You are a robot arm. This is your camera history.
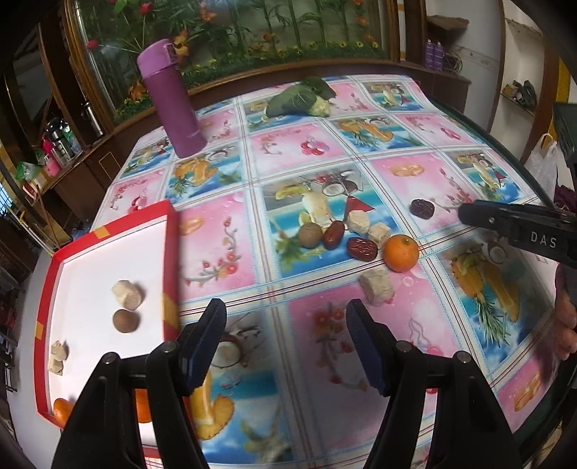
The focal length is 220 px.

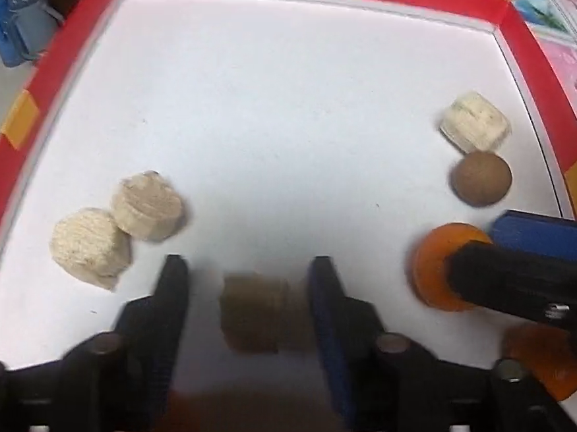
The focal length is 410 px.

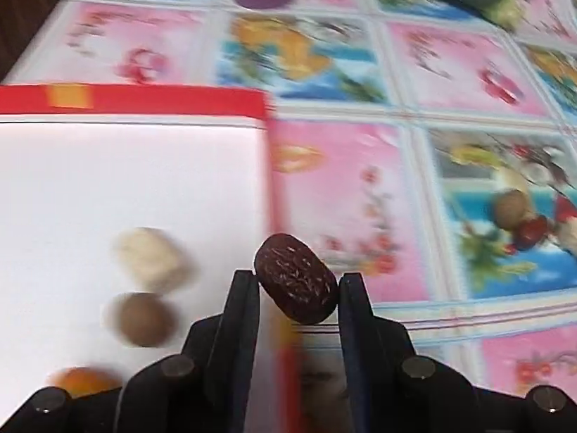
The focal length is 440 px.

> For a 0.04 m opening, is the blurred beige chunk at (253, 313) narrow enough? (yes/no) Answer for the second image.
yes
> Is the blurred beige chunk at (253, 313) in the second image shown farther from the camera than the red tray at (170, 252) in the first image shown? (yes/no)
no
